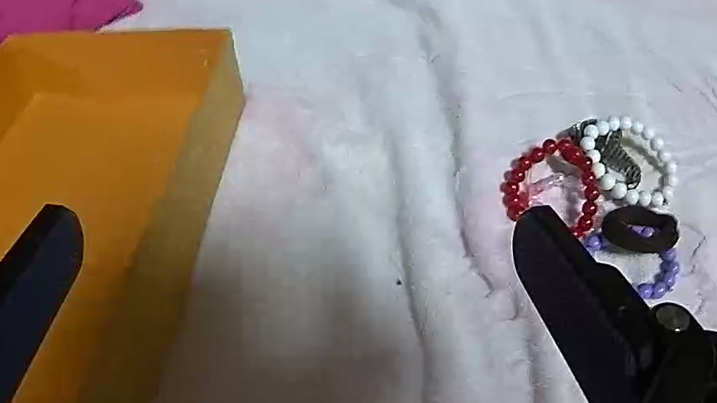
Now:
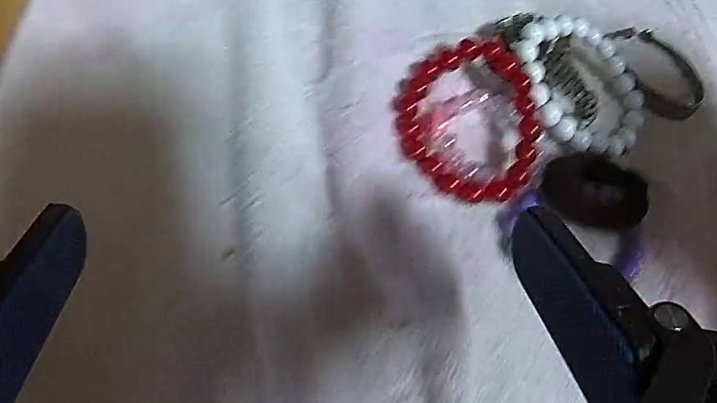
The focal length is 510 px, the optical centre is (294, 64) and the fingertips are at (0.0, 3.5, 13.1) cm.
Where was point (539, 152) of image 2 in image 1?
[599, 208]
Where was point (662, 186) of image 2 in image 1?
[694, 226]
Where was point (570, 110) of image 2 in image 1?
[621, 178]
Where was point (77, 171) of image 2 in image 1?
[294, 244]
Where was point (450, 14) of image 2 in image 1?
[538, 126]
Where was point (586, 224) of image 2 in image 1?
[631, 252]
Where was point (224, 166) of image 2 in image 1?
[394, 233]
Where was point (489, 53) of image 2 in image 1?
[562, 147]
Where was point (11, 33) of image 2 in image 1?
[228, 150]
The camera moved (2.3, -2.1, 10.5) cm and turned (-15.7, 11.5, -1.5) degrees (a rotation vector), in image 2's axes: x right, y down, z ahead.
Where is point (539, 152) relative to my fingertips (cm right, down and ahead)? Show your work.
Match in image 1: (599, 208)
Lens distortion: too large to triangulate
Estimated depth ≈ 18.4 cm
Right of the camera ≈ 9.7 cm
Down from the camera ≈ 3.5 cm
From the fingertips = (right, down, depth) - fingertips = (9.7, 3.5, 18.4) - (0.0, 3.5, 13.1) = (9.7, 0.0, 5.3) cm
Would the fingertips close on that exact spot? no
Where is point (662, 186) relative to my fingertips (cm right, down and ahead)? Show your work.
Match in image 1: (694, 226)
Lens distortion: too large to triangulate
Estimated depth ≈ 17.3 cm
Right of the camera ≈ 15.8 cm
Down from the camera ≈ 5.2 cm
From the fingertips = (right, down, depth) - fingertips = (15.8, 5.2, 17.3) - (0.0, 3.5, 13.1) = (15.8, 1.7, 4.2) cm
Would the fingertips close on that exact spot? no
